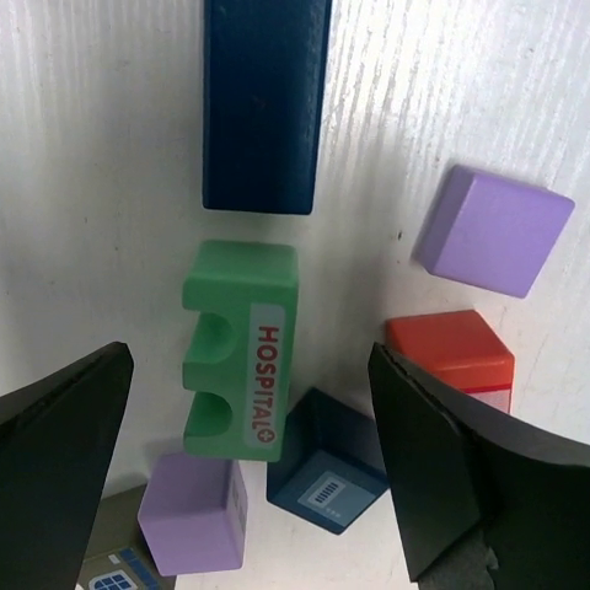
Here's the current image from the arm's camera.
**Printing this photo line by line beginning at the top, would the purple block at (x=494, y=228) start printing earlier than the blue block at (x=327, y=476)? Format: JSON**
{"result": "yes"}

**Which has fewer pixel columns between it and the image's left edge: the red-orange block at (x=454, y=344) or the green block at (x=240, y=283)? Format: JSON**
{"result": "the green block"}

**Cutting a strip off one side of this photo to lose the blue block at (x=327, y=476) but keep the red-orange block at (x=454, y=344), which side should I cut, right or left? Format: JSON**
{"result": "left"}

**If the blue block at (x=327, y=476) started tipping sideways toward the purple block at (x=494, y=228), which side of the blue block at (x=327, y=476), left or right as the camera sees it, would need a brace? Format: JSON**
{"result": "right"}

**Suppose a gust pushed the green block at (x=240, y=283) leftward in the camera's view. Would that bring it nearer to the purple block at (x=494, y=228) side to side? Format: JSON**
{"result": "no"}

